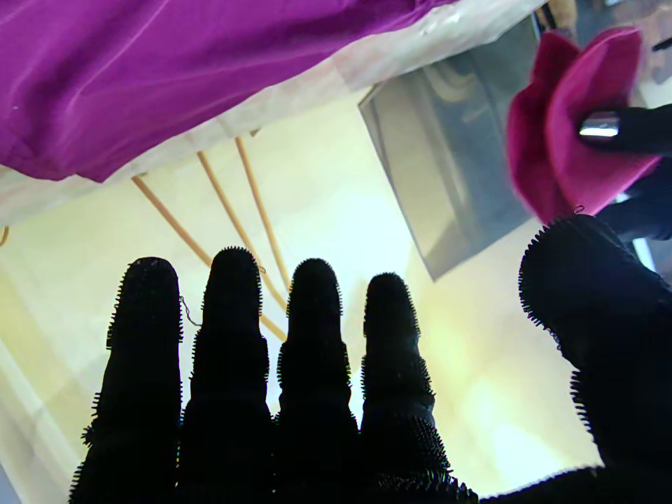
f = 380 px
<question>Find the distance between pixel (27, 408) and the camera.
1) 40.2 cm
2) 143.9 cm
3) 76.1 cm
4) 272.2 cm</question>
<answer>1)</answer>
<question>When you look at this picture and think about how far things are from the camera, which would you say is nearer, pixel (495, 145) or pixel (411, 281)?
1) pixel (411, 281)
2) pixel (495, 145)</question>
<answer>1)</answer>
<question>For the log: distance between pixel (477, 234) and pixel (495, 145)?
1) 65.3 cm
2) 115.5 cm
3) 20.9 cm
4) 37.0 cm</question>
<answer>3)</answer>
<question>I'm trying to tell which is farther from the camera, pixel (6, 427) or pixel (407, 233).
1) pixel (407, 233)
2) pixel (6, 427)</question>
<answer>1)</answer>
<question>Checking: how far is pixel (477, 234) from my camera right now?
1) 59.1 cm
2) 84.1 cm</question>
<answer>2)</answer>
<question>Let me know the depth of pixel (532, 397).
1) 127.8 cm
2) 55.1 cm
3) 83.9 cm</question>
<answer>3)</answer>
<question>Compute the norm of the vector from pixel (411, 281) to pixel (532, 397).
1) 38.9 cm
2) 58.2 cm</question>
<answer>1)</answer>
